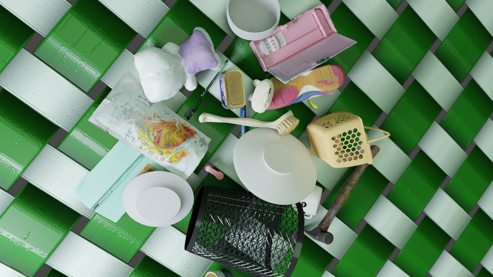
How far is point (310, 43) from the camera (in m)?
0.892
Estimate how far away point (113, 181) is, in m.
0.837
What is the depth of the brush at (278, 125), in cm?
91.5
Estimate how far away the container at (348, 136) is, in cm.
93.9
